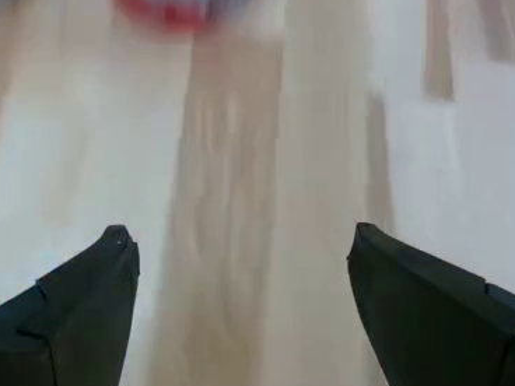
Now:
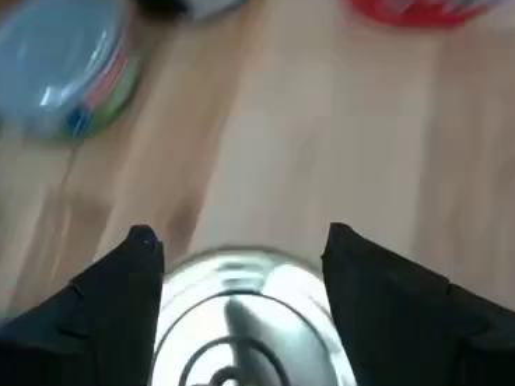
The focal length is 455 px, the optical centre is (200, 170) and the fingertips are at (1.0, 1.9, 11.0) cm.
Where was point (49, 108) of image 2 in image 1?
out of view
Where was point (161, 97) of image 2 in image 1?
out of view
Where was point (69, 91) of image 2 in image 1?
out of view
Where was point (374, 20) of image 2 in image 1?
[136, 24]
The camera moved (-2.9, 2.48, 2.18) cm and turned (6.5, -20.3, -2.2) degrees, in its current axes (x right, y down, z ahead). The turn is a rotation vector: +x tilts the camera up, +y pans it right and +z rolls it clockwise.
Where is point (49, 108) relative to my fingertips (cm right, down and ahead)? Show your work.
Match in image 1: out of view, so can't triangulate
Estimated depth ~ 21.8 cm
Right of the camera = (x - centre x) * depth / focal length = (49 - 200) * 21.8 / 455 = -7.2 cm
Down from the camera = (y - centre y) * depth / focal length = (108 - 170) * 21.8 / 455 = -3.0 cm
Offset = (right, down, depth) - fingertips = (-7.2, -3.0, 21.8) - (1.0, 1.9, 11.0) = (-8.2, -4.9, 10.8) cm
Would closing now pinch that exact spot? no
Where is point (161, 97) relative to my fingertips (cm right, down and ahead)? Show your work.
Match in image 1: out of view, so can't triangulate
Estimated depth ~ 24.0 cm
Right of the camera = (x - centre x) * depth / focal length = (161 - 200) * 24.0 / 455 = -2.1 cm
Down from the camera = (y - centre y) * depth / focal length = (97 - 170) * 24.0 / 455 = -3.9 cm
Offset = (right, down, depth) - fingertips = (-2.1, -3.9, 24.0) - (1.0, 1.9, 11.0) = (-3.1, -5.8, 13.0) cm
Would closing now pinch that exact spot? no
